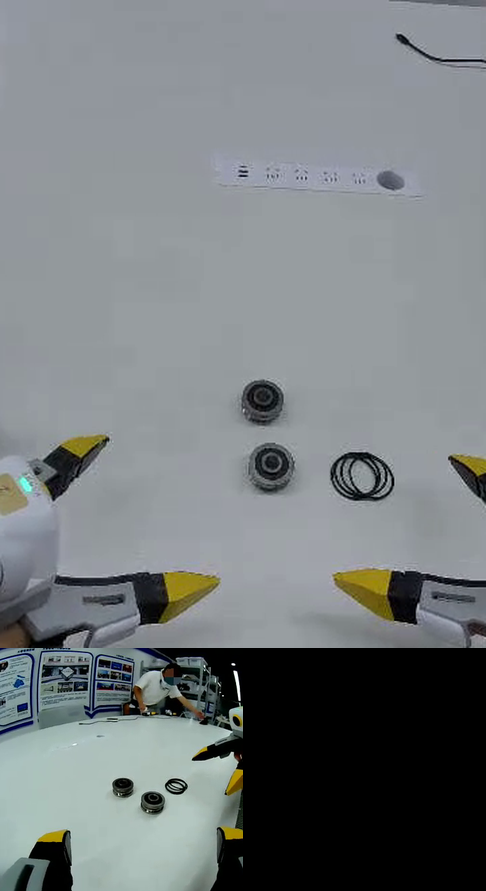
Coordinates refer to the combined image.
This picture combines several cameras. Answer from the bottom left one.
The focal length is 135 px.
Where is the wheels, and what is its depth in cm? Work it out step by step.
Pixel: (123, 787)
Edge pixels: (112, 787), (133, 787)
Size in the image = 133 - 112 = 21 px
True size ≈ 3.9 cm
Distance from the camera = focal length × true size / size in the image = 135 × 3.9 / 21 = 25.1 cm
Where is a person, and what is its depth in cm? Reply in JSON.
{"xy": [154, 685], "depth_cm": 137.0}
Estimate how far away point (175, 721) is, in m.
1.205
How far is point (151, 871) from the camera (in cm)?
13.1
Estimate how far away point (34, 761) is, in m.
0.349
